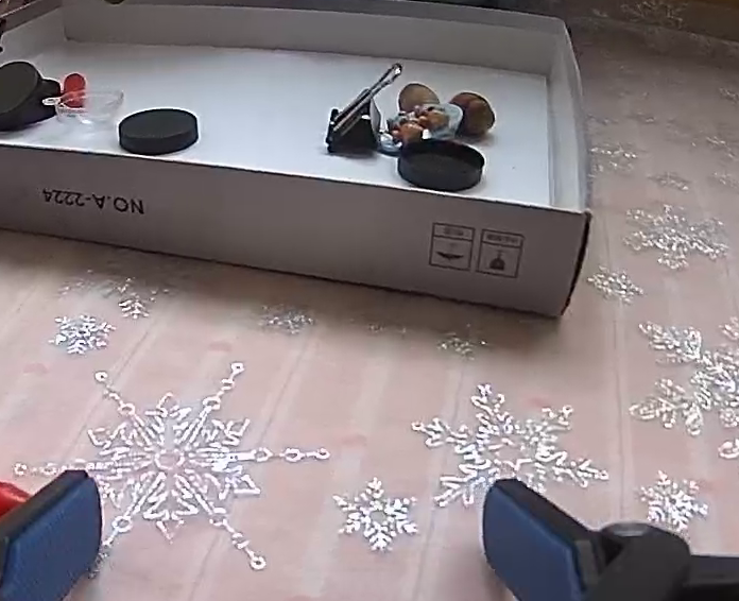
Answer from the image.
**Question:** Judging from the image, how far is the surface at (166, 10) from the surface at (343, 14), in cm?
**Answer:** 10.6 centimetres.

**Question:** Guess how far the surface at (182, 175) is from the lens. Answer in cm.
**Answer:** 22.7 centimetres.

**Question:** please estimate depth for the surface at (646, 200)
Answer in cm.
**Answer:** 29.8 centimetres.

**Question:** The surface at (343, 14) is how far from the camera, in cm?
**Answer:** 40.9 centimetres.

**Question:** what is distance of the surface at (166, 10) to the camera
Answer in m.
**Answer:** 0.427 metres.

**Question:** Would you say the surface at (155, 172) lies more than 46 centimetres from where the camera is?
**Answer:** No.

